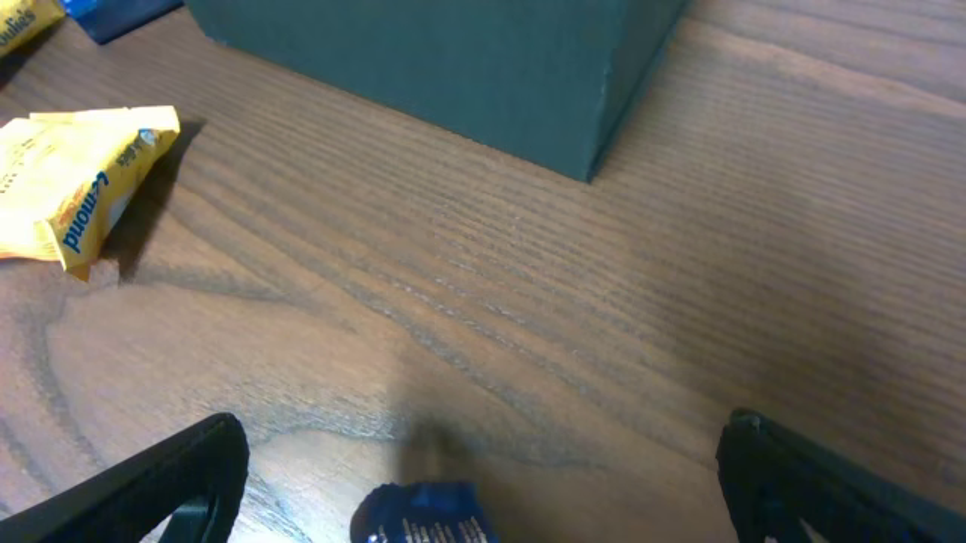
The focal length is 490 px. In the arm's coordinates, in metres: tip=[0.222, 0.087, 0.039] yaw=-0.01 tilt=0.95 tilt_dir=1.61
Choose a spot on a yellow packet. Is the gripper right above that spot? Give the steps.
Yellow packet: at (79, 157)
Where the gripper would land: (490, 480)
Gap right in the picture ≈ -0.147 m
Gap up in the picture ≈ 0.104 m
Picture right, in the arm's axes = (cos(yaw), sin(yaw)) = (cos(-0.01), sin(-0.01)) = (1.000, -0.010)
Picture up, in the arm's axes = (-sin(yaw), cos(yaw)) = (0.010, 1.000)
Move = gap right * picture right + gap up * picture up = -0.147 * (1.000, -0.010) + 0.104 * (0.010, 1.000) = (-0.146, 0.105) m
Target = tip + move = (0.222, 0.087) + (-0.146, 0.105) = (0.076, 0.192) m
Distance to move = sqrt((-0.146)^2 + 0.105^2) = 0.180 m
Lined up (within 0.02 m)? 0.180 >= 0.02, so no
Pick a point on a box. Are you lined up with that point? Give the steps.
Box: at (521, 73)
Where the gripper would land: (490, 480)
Gap right in the picture ≈ 0.012 m
Gap up in the picture ≈ 0.114 m
Picture right, in the arm's axes = (cos(yaw), sin(yaw)) = (cos(-0.01), sin(-0.01)) = (1.000, -0.010)
Picture up, in the arm's axes = (-sin(yaw), cos(yaw)) = (0.010, 1.000)
Move = gap right * picture right + gap up * picture up = 0.012 * (1.000, -0.010) + 0.114 * (0.010, 1.000) = (0.013, 0.114) m
Target = tip + move = (0.222, 0.087) + (0.013, 0.114) = (0.235, 0.201) m
Distance to move = sqrt(0.013^2 + 0.114^2) = 0.115 m
Lined up (within 0.02 m)? 0.115 >= 0.02, so no
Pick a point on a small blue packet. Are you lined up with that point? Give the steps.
Small blue packet: at (424, 512)
Where the gripper would land: (490, 480)
Gap right in the picture ≈ -0.015 m
Gap up in the picture ≈ -0.009 m
Picture right, in the arm's axes = (cos(yaw), sin(yaw)) = (cos(-0.01), sin(-0.01)) = (1.000, -0.010)
Picture up, in the arm's axes = (-sin(yaw), cos(yaw)) = (0.010, 1.000)
Move = gap right * picture right + gap up * picture up = -0.015 * (1.000, -0.010) + (-0.009) * (0.010, 1.000) = (-0.015, -0.009) m
Target = tip + move = (0.222, 0.087) + (-0.015, -0.009) = (0.207, 0.078) m
Distance to move = sqrt((-0.015)^2 + (-0.009)^2) = 0.017 m
Lined up (within 0.02 m)? 0.017 < 0.02, so yes
